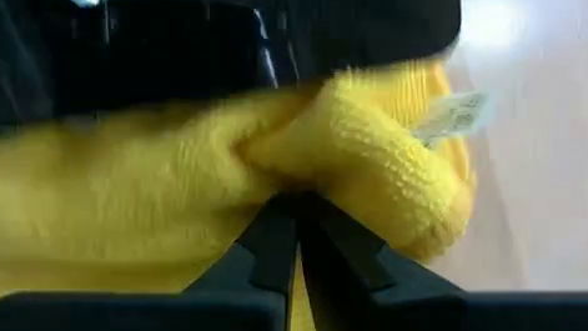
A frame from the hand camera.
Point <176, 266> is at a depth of 0.10m.
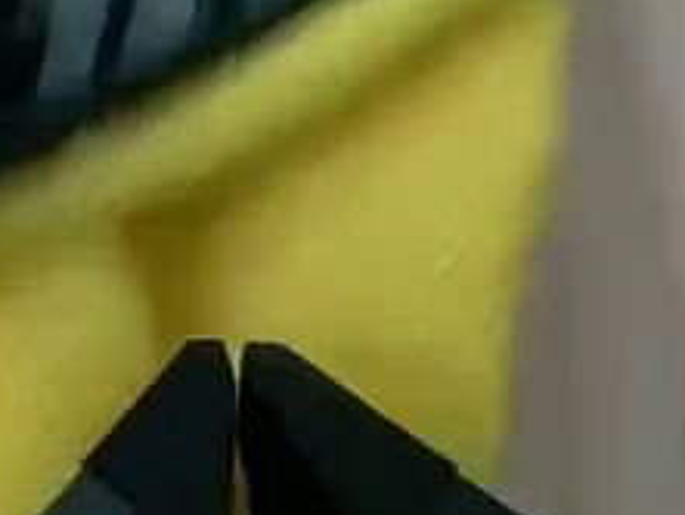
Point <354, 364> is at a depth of 0.13m.
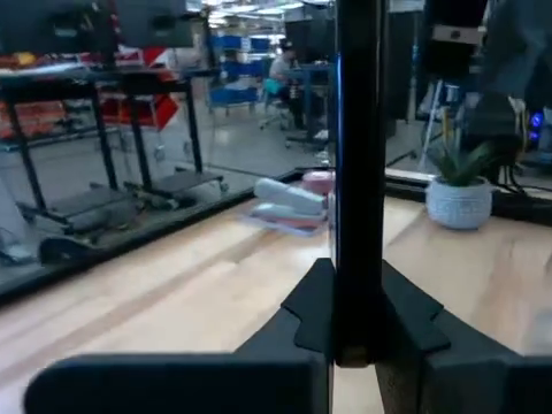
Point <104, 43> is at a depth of 2.80m.
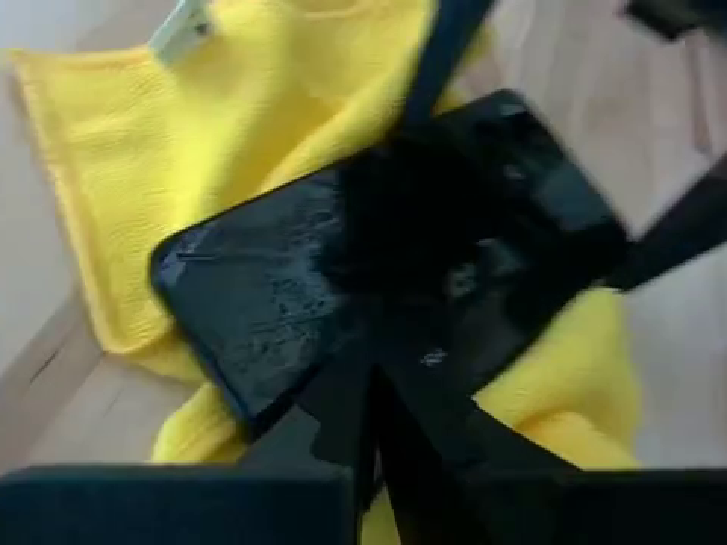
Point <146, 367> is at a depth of 0.12m.
